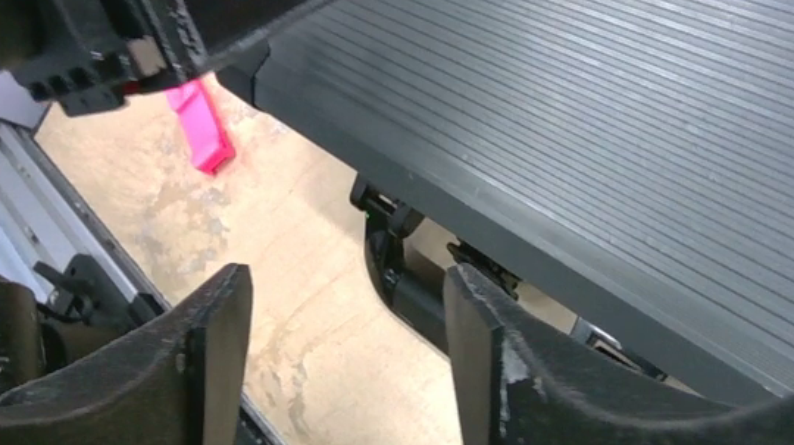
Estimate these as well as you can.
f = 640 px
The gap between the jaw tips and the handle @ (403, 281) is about 16.3 cm.
